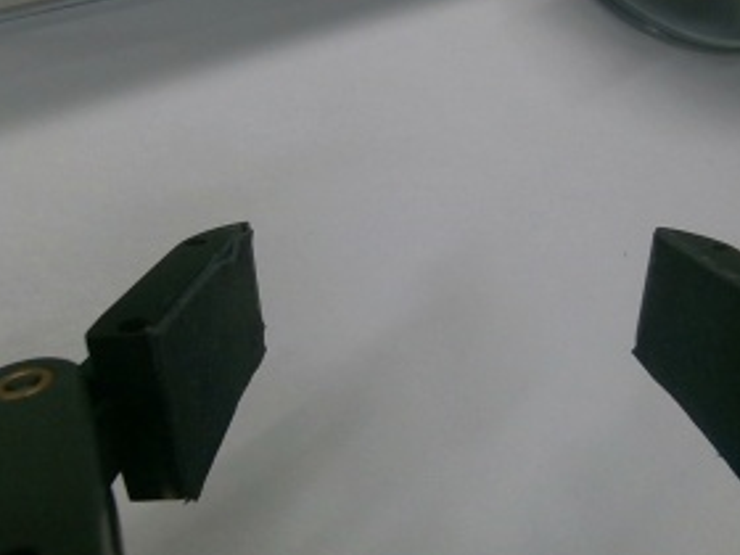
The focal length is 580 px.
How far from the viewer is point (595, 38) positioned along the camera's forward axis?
249mm

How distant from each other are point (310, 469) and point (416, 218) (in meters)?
0.082

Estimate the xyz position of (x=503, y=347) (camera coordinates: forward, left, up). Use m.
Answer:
(0.161, -0.038, -0.020)

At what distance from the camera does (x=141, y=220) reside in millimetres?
164

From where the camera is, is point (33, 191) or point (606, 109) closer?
point (33, 191)

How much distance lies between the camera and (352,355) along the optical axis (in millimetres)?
153

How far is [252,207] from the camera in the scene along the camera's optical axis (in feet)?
0.566

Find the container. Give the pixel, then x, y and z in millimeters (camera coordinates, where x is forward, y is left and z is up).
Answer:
(720, 1), at (273, -175, 138)

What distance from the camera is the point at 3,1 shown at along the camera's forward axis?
191 mm

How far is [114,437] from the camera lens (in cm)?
7.7

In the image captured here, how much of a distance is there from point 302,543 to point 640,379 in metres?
0.104

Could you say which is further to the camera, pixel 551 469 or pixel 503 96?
pixel 503 96

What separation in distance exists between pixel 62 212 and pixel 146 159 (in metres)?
0.028

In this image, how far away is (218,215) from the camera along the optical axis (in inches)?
6.65

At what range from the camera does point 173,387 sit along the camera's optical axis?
7.6cm

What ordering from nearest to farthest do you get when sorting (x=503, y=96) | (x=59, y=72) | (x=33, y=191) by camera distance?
(x=33, y=191) < (x=59, y=72) < (x=503, y=96)

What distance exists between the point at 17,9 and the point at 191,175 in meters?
0.087

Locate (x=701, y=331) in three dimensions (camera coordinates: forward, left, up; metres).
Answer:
(0.087, -0.053, -0.009)
